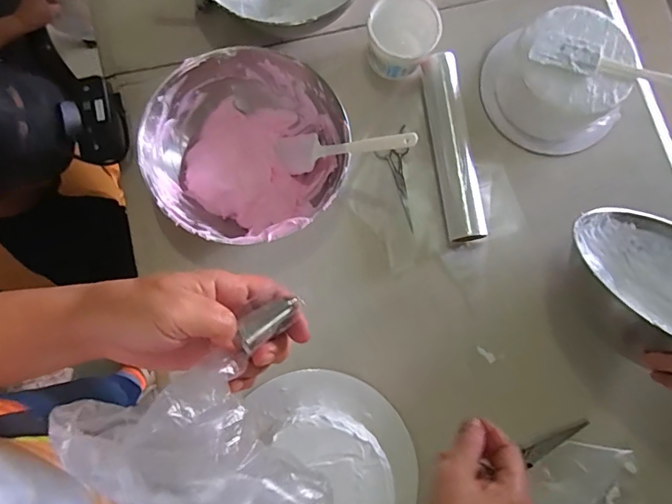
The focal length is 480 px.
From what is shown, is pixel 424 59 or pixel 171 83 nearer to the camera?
pixel 171 83

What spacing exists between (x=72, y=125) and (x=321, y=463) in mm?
512

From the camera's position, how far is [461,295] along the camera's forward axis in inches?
25.08

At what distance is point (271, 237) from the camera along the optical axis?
21.05 inches

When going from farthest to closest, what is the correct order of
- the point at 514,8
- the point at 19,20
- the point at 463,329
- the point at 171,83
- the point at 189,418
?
the point at 19,20 → the point at 514,8 → the point at 463,329 → the point at 171,83 → the point at 189,418

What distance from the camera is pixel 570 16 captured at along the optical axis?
0.619 metres

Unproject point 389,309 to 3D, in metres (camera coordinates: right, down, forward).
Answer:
(0.069, 0.076, 0.632)

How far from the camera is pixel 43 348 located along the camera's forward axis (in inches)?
12.10

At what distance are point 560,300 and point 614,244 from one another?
0.102 m

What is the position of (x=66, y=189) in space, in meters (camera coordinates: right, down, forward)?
(-0.428, -0.099, 0.741)

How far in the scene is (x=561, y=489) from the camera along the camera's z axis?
0.582 metres

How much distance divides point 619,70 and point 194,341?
60.5 cm

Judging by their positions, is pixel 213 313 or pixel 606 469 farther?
pixel 606 469

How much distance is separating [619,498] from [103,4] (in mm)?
948

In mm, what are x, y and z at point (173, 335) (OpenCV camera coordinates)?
(-100, 52, 289)

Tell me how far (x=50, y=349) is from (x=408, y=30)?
57.2 centimetres

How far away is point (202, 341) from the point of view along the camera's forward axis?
0.329m

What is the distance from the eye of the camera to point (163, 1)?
66.6cm

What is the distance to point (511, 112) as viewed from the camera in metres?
0.656

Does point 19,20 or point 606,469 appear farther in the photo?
point 19,20

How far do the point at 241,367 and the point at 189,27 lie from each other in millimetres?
563

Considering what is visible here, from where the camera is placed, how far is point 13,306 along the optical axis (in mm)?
310

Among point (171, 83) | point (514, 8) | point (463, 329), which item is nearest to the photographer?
point (171, 83)
